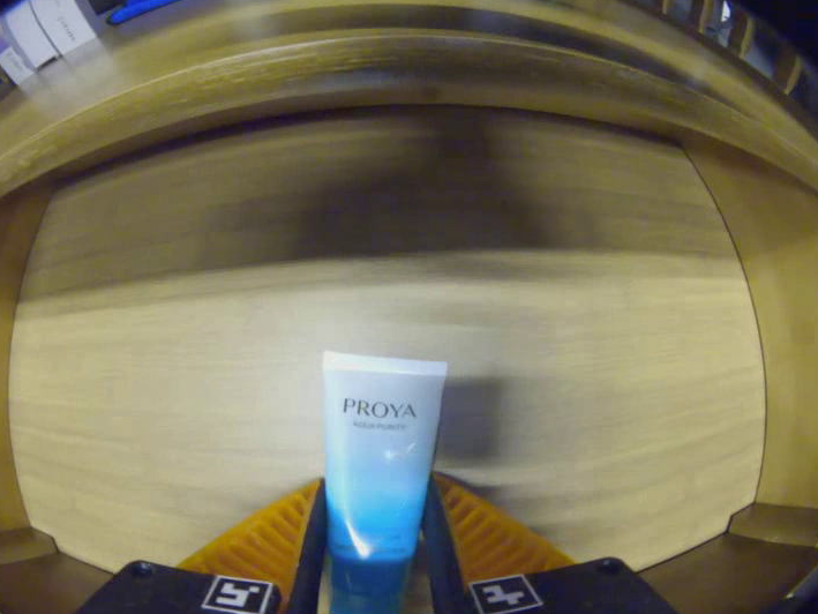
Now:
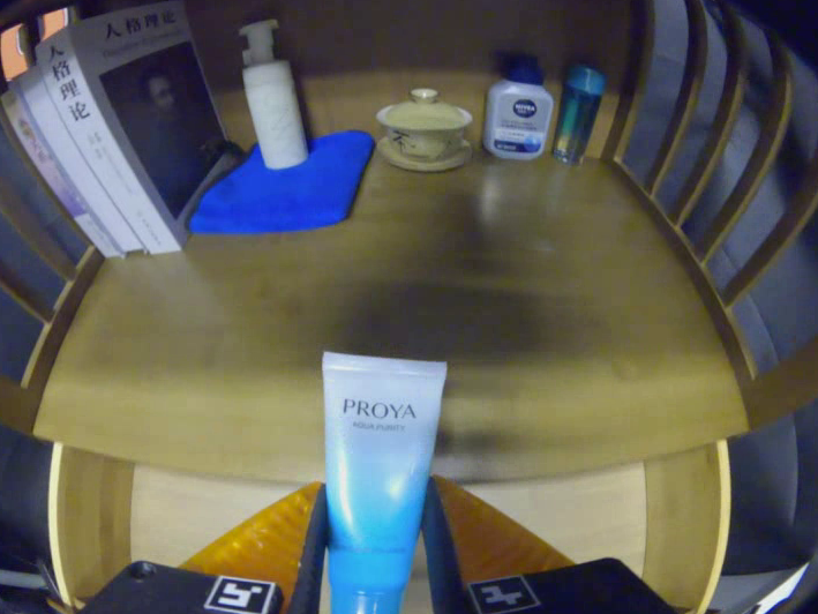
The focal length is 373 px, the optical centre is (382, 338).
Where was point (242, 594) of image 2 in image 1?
on the gripper
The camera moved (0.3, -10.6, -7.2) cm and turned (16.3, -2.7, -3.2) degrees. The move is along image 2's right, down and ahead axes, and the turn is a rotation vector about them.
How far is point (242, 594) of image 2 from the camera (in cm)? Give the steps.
In image 1: it moves with the camera, so can't triangulate
Depth ≈ 5.5 cm
